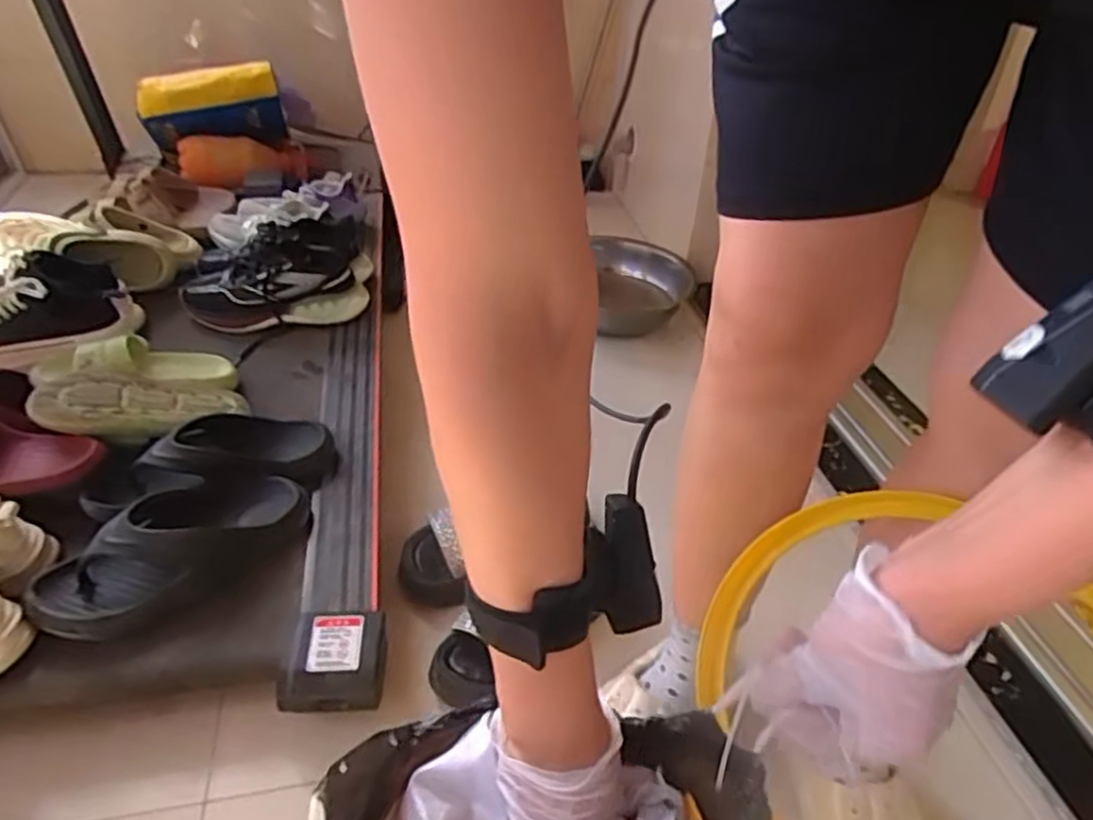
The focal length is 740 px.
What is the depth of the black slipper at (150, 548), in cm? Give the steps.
Opposite edges: (37, 628), (289, 480)
Real size parallel to the image plane ≈ 31.7 cm
Apparent size = √((289 − 37)² + (628 − 480)²) = 292 px
Distance = focal length × real size / apparent size = 740 × 31.7 / 292 = 80.3 cm
